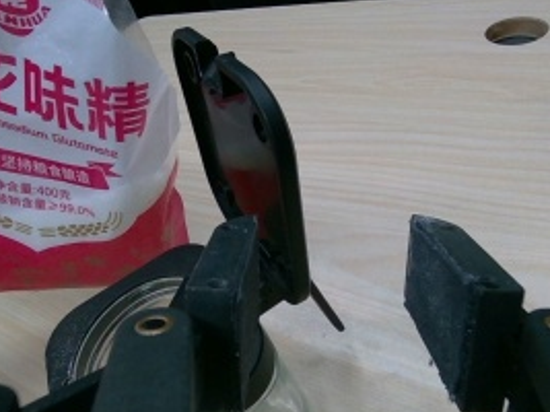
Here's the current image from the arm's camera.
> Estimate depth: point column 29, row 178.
Approximately 7.4 in
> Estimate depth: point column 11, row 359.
Approximately 11.2 in
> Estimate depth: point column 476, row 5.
Approximately 16.9 in
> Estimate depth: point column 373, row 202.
Approximately 11.2 in
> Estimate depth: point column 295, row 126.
Approximately 14.6 in
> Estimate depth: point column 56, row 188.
Approximately 7.4 in
